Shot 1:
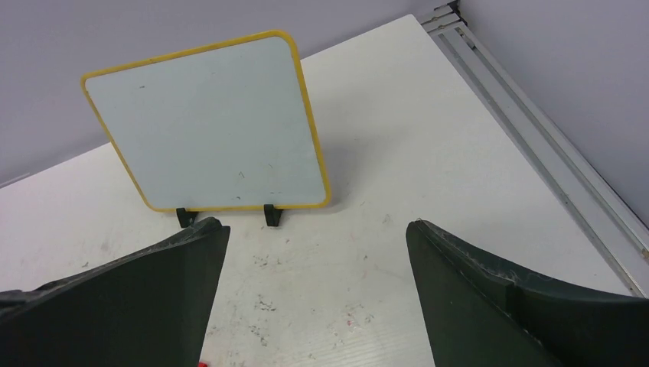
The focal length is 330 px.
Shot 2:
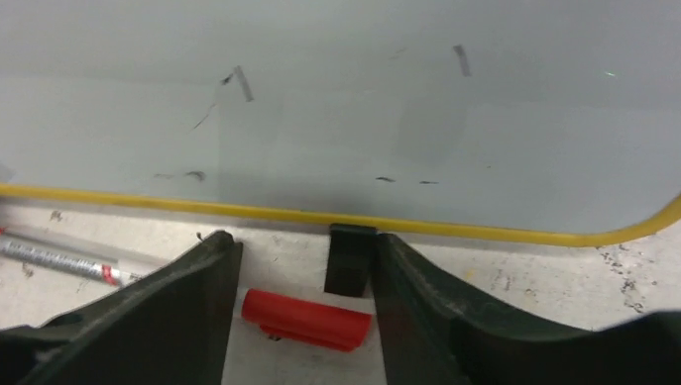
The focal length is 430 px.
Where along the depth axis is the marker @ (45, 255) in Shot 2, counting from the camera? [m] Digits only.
0.152
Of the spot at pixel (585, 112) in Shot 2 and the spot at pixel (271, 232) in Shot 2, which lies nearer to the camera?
spot at pixel (585, 112) in Shot 2
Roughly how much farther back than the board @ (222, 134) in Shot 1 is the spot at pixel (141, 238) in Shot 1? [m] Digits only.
0.112
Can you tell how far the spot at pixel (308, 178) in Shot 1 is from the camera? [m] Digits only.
0.404
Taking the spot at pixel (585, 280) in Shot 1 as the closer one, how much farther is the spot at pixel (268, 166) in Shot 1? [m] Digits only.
0.097
